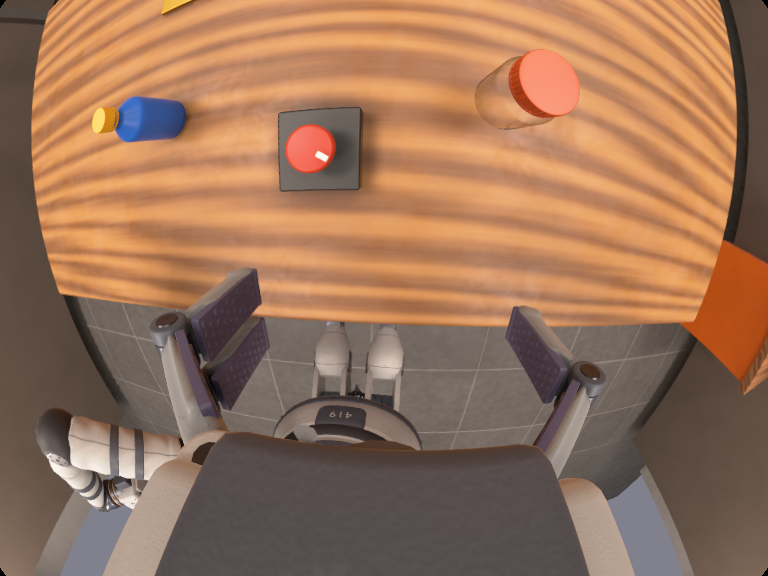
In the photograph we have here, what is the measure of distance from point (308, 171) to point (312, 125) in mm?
44

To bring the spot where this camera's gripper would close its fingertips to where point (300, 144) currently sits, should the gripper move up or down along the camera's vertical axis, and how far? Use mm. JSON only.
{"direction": "up", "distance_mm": 147}

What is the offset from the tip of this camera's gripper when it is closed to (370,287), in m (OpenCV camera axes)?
(-0.018, -0.014, 0.235)

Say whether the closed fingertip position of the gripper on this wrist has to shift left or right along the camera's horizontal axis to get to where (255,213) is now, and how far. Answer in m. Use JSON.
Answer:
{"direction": "left", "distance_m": 0.162}

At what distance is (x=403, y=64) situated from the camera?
9.71 inches

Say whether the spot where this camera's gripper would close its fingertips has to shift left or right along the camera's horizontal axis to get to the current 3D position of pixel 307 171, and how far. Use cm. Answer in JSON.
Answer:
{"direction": "left", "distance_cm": 7.3}

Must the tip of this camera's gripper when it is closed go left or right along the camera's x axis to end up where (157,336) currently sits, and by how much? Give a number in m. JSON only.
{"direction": "left", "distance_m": 0.073}

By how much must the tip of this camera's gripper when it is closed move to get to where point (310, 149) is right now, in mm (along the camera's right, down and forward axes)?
(-69, -142, 106)

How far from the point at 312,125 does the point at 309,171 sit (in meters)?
0.04

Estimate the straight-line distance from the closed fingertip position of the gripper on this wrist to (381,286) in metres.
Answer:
0.23

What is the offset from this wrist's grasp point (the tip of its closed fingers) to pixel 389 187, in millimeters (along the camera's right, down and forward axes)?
(5, -127, 179)

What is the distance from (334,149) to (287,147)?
4.5 cm

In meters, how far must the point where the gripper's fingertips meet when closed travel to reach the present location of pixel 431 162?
0.23

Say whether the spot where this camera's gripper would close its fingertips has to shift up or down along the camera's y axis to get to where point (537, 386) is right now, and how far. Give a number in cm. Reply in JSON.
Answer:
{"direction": "down", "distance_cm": 2.6}

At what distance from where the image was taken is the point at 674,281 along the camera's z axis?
0.34m

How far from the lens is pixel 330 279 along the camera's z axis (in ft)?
1.19

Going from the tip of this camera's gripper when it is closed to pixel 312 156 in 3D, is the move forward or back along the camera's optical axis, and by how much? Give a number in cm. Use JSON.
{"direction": "forward", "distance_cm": 10.9}

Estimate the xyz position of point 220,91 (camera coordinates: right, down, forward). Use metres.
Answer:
(-0.203, -0.243, 0.255)

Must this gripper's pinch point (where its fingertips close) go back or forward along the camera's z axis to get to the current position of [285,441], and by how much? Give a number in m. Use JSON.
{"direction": "back", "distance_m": 0.111}

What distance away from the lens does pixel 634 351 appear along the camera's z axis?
4.820 feet
